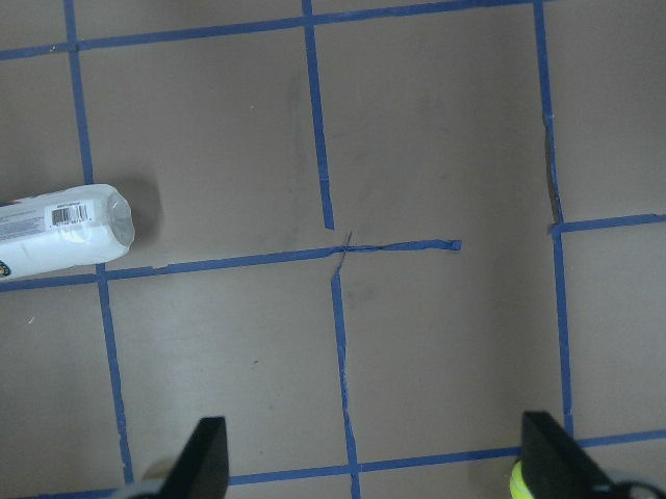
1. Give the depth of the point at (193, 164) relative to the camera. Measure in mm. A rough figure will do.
507 millimeters
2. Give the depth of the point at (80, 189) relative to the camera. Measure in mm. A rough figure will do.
446 millimeters
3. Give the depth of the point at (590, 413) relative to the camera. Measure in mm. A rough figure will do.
531 millimeters
